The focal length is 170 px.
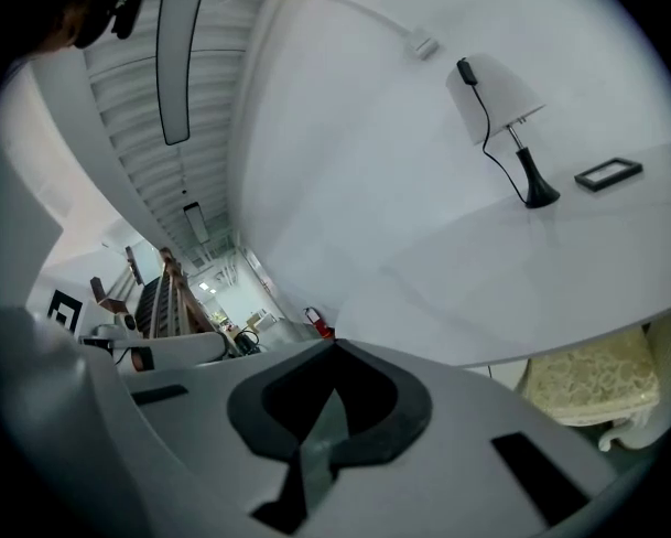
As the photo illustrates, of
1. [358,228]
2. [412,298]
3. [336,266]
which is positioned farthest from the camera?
[336,266]

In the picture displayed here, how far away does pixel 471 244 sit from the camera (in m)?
0.34

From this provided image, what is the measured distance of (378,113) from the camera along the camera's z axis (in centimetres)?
49.1

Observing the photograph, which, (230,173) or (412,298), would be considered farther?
(230,173)

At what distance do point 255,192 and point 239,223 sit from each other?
127.0 centimetres

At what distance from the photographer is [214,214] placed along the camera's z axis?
8.603ft

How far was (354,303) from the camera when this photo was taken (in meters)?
0.51

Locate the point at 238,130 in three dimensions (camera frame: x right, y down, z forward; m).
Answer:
(-0.953, -1.321, 1.179)

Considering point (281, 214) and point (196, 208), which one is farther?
point (196, 208)

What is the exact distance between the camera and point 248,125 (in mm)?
1045

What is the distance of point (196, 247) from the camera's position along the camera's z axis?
9.744 feet

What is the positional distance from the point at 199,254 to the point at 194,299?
1696 mm

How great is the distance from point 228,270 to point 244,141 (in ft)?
13.06

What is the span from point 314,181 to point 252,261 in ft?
9.74

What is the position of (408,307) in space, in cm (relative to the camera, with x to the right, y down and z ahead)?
(14.5, 7.8, 31.5)

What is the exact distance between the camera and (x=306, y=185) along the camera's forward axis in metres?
1.01

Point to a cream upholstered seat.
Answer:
[590,384]

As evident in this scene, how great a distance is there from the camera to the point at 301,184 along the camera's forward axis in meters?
1.04
